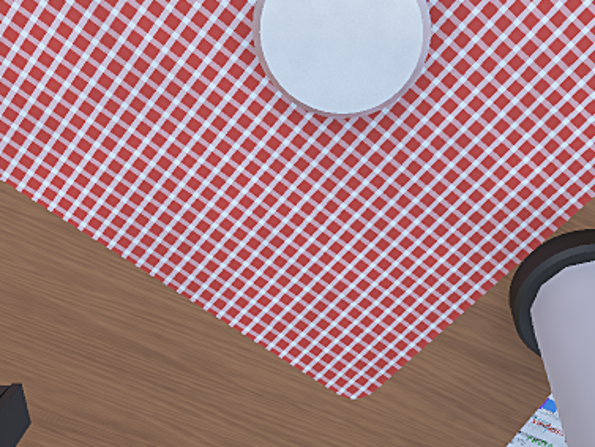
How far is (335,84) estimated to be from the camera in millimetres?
384

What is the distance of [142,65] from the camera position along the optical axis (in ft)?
1.390

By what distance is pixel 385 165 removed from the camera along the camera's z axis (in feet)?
1.445

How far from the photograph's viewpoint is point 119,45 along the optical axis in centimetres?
41.9

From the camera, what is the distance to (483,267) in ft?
1.536

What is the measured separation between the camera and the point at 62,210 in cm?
47.1

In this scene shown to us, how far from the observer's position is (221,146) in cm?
44.3

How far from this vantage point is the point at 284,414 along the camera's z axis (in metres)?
0.538

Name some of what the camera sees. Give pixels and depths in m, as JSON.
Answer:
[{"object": "can", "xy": [341, 24], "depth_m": 0.369}]
